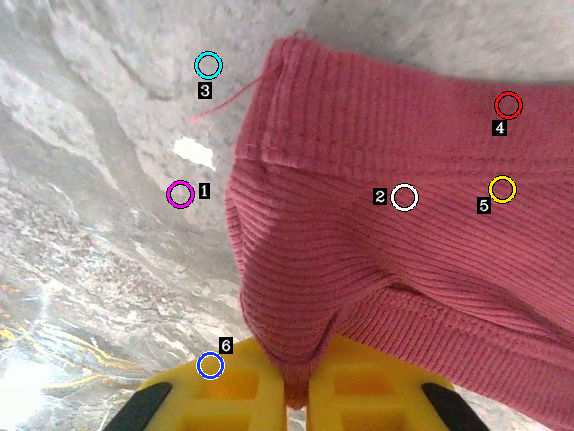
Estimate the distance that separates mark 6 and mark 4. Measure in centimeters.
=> about 7.8 cm
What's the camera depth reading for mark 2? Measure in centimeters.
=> about 7.2 cm
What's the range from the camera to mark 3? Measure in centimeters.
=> about 6.7 cm
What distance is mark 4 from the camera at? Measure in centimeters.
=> about 6.7 cm
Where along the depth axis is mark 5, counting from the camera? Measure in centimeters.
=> about 7.1 cm
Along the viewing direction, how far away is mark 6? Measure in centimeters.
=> about 7.1 cm
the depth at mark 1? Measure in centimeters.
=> about 8.3 cm
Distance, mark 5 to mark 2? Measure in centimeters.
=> about 2.0 cm
